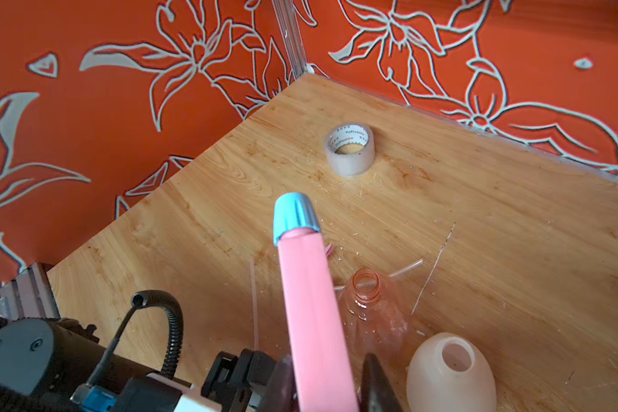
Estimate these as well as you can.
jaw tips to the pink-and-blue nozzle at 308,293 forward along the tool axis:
6 millimetres.
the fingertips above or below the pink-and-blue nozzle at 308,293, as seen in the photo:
Below.
